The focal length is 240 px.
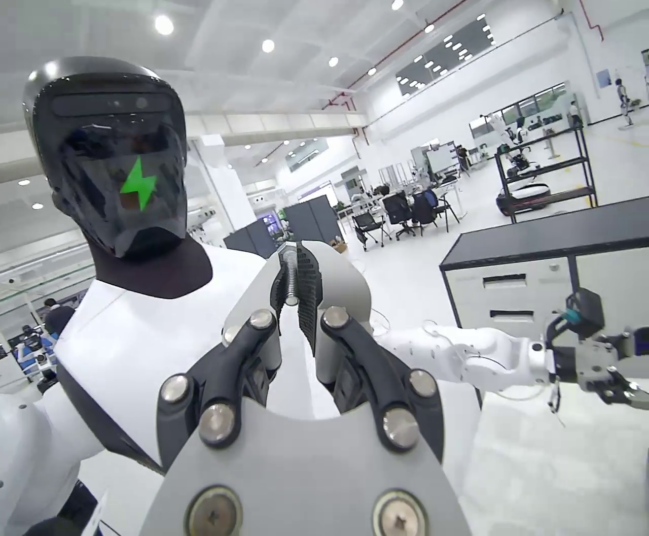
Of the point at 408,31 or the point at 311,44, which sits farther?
the point at 408,31

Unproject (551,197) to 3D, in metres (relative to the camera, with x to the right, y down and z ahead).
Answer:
(1.971, -0.480, 1.809)

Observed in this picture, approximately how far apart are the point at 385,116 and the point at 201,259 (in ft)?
22.15

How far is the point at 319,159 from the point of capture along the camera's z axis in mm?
6215

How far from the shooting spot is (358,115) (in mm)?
6459

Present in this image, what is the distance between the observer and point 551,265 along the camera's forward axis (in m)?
0.59

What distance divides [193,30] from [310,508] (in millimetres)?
4750

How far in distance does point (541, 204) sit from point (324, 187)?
4697mm

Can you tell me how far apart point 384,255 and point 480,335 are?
11.006 ft

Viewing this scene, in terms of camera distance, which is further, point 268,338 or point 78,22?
point 78,22

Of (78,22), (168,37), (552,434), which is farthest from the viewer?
(168,37)

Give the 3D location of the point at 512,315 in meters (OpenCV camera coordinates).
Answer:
(0.622, 0.181, 0.700)

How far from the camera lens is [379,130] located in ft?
19.69

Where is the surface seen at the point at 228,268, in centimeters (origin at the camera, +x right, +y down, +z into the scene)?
(-11.9, 1.7, 35.3)

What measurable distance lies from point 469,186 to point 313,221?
2776 mm

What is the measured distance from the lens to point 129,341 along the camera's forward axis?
258mm

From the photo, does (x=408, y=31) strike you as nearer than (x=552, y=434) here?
No

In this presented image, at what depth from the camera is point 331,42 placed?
14.293 ft

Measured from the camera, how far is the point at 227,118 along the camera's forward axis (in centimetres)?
489.3

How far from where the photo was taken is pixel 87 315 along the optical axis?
0.28 metres

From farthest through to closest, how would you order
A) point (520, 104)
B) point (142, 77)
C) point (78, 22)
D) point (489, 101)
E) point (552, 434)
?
point (489, 101) → point (520, 104) → point (78, 22) → point (552, 434) → point (142, 77)

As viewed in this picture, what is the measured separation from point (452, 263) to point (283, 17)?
183.66 inches

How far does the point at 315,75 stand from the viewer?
5.09 meters
